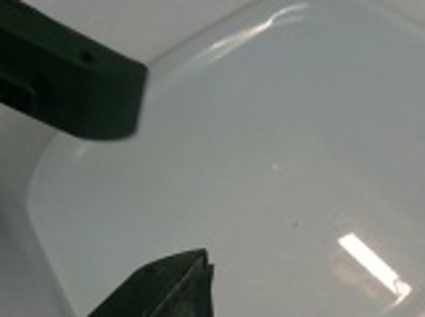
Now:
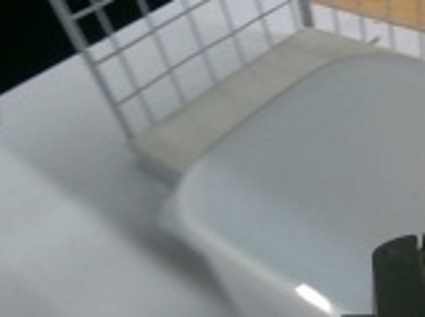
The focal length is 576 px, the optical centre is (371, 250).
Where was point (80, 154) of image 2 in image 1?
out of view
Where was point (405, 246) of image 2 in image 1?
on the gripper
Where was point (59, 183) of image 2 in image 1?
out of view
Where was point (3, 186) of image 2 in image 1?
out of view
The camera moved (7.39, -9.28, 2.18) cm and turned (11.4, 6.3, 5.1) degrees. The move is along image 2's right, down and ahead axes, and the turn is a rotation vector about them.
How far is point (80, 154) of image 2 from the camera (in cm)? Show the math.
In image 1: out of view, so can't triangulate
Depth by eye ~ 36.3 cm
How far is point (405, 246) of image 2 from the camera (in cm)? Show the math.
In image 1: it moves with the camera, so can't triangulate
Depth by eye ~ 11.6 cm
